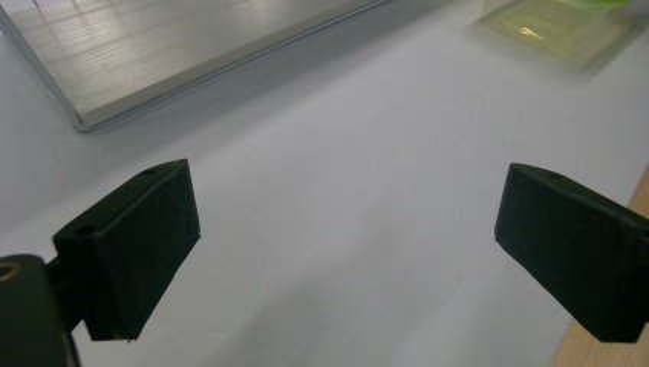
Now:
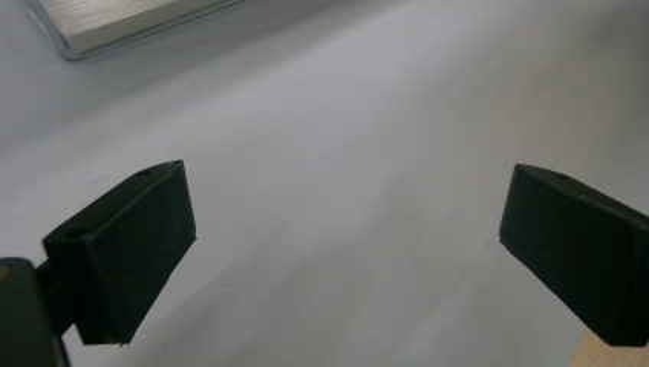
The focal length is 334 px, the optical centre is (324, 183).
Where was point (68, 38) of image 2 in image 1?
[82, 115]
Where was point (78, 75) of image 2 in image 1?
[90, 145]
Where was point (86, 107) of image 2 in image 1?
[97, 174]
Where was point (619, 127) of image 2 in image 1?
[583, 161]
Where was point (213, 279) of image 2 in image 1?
[211, 327]
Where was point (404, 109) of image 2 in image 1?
[383, 157]
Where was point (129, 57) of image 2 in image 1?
[135, 126]
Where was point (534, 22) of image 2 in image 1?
[500, 68]
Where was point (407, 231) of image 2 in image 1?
[389, 272]
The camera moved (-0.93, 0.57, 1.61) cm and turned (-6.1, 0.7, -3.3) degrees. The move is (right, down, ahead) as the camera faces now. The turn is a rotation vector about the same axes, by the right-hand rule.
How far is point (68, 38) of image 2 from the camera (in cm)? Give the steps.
In image 1: (82, 115)
Lens distortion: small
With the camera's turn undone = (82, 115) rotated by (6.1, -0.7, 3.3) degrees = (74, 62)
Shift in y = 62 - 38 = 24 px
Pixels from centre = 62 - 183 = -121 px
Depth = (focal length · move down - pixels from centre · move ahead) / shift = (334 · 0.57 - (-121) · 1.61) / 24 = (190.38 - (-194.81)) / 24 = 385.19 / 24 = 16.0 cm
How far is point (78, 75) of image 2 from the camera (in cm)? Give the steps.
In image 1: (90, 145)
Lens distortion: small
With the camera's turn undone = (90, 145) rotated by (6.1, -0.7, 3.3) degrees = (83, 94)
Shift in y = 94 - 75 = 19 px
Pixels from centre = 94 - 183 = -89 px
Depth = (focal length · move down - pixels from centre · move ahead) / shift = (334 · 0.57 - (-89) · 1.61) / 19 = (190.38 - (-143.29)) / 19 = 333.67 / 19 = 17.6 cm
